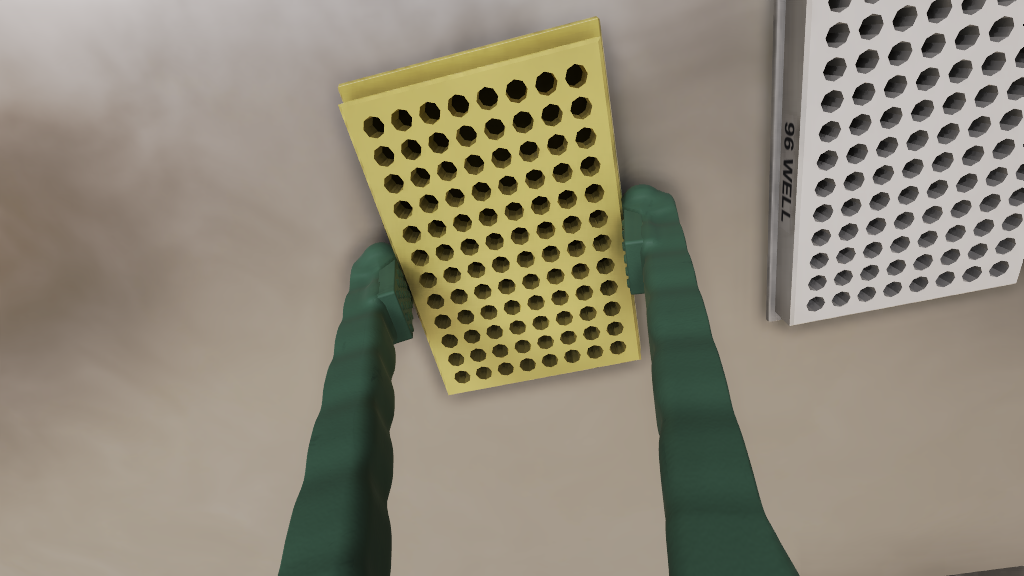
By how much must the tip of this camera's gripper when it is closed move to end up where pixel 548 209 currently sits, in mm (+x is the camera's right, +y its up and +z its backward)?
(12, 11, 17)

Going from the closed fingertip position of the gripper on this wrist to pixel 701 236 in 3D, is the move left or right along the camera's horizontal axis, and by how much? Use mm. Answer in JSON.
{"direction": "right", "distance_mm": 72}

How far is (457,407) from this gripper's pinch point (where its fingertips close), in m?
0.09

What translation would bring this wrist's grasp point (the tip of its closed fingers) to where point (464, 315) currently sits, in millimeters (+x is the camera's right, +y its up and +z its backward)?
(-19, -27, -8)

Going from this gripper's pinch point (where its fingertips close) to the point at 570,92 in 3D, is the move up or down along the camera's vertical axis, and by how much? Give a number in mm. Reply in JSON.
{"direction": "up", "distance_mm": 42}

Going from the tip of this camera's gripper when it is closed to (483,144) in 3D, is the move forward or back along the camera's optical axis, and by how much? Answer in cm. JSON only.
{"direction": "back", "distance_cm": 2.8}

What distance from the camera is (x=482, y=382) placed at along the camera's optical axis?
18.8 cm

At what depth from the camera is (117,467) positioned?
23.1 centimetres

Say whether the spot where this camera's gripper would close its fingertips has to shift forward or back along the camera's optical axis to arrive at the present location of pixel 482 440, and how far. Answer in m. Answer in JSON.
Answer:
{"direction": "forward", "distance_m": 0.051}

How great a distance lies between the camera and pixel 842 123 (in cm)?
14.2

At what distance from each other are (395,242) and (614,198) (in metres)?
0.08

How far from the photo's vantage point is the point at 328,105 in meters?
0.15

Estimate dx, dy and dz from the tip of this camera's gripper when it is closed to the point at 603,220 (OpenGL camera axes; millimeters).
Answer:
(32, 8, 13)

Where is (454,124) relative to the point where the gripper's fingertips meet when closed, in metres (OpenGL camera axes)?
(-0.018, 0.034, 0.031)

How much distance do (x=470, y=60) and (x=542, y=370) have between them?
4.52 inches

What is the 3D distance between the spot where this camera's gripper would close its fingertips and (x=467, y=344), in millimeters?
42

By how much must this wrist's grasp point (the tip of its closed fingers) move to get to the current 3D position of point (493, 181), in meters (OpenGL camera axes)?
(-0.006, 0.019, 0.023)

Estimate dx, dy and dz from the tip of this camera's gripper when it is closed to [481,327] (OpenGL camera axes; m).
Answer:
(-0.012, -0.031, -0.003)

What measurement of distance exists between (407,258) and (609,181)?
0.07m

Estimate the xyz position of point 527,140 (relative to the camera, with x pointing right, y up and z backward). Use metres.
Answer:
(0.005, 0.046, -0.144)
